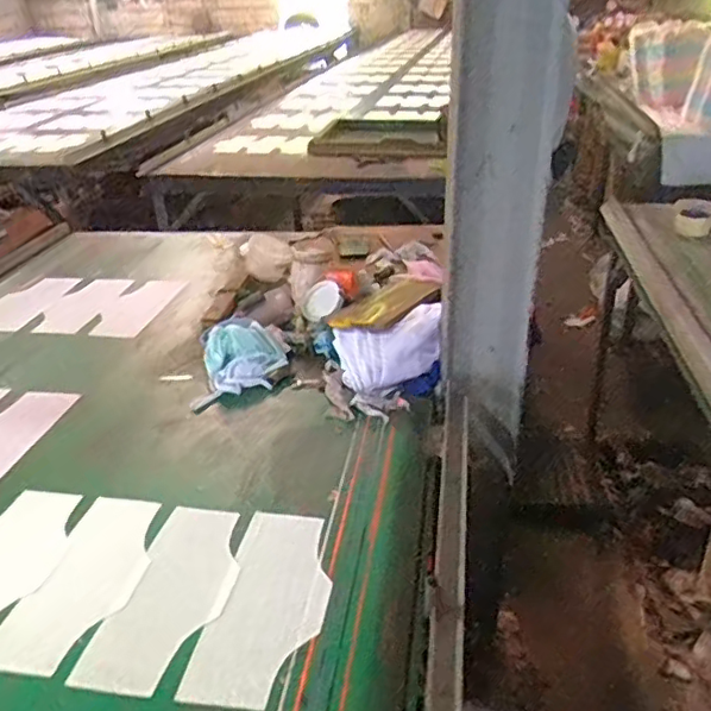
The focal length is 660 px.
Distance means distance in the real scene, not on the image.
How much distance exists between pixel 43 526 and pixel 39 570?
88 mm

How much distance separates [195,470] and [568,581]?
1.318 metres

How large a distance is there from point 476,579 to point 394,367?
2.806 feet

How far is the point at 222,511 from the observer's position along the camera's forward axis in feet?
3.166

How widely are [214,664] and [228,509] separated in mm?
276

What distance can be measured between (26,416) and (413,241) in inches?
44.29

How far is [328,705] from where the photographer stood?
2.239ft

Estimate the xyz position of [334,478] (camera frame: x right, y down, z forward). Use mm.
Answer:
(-31, 185, 1000)

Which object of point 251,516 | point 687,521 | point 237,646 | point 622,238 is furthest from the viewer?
point 687,521

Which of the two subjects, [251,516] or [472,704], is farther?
[472,704]

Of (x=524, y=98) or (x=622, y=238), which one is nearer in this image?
(x=524, y=98)

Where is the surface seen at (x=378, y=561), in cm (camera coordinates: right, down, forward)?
(3.0, 26.3, 84.6)

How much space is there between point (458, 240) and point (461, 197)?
7.8 cm

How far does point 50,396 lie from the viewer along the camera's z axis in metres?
1.253

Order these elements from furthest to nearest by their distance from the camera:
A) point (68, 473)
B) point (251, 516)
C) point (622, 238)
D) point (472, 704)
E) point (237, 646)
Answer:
point (622, 238)
point (472, 704)
point (68, 473)
point (251, 516)
point (237, 646)

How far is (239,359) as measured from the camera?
4.257 feet

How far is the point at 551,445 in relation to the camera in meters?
2.522

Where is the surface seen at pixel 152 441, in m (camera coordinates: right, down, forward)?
(-0.351, 0.149, 1.148)

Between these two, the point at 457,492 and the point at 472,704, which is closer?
the point at 457,492

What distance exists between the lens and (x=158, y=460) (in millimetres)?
1077

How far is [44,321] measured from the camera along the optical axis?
1.622 meters

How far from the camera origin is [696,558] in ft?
6.486

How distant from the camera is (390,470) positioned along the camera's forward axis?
3.377 ft
